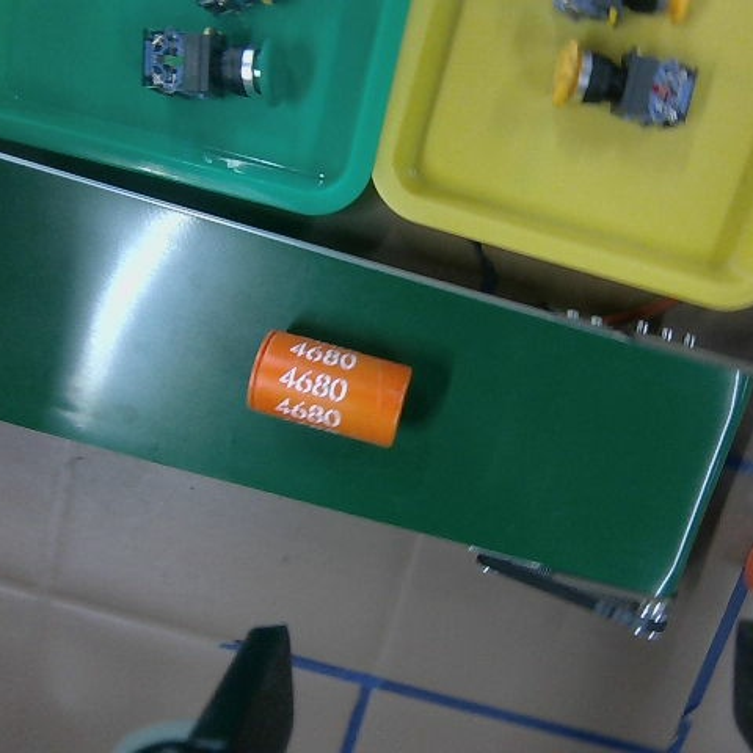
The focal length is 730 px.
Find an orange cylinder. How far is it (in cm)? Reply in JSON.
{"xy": [311, 383], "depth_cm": 38.9}
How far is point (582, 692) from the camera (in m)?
0.548
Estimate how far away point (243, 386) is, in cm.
42.5
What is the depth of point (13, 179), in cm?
39.8
